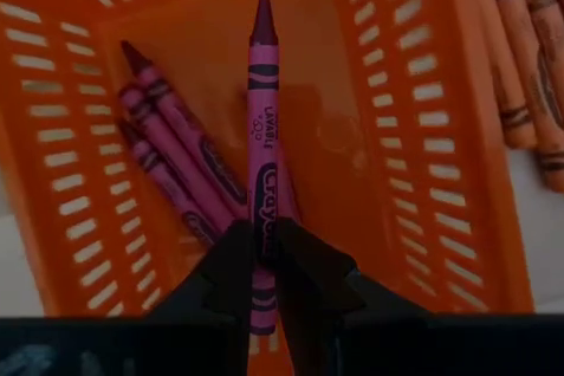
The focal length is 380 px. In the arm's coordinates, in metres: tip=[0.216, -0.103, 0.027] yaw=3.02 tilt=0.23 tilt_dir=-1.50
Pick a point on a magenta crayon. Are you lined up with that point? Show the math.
Magenta crayon: at (263, 141)
Spot straight below the gripper: (262, 206)
Offset right in the image ≈ -0.001 m
Offset up in the image ≈ 0.027 m
Image right, in the arm's axes = (cos(yaw), sin(yaw)) = (cos(3.02), sin(3.02)) = (-0.993, 0.121)
Image up, in the arm's axes = (-sin(yaw), cos(yaw)) = (-0.121, -0.993)
Move = offset right × image right + offset up × image up = -0.001 × (-0.993, 0.121) + 0.027 × (-0.121, -0.993) = (-0.002, -0.027) m
Goal = tip + move = (0.216, -0.103) + (-0.002, -0.027) = (0.214, -0.130) m
Length of the move = √((-0.002)² + (-0.027)²) = 0.027 m
Lined up (within 0.02 m)? 0.027 ≥ 0.02, so no
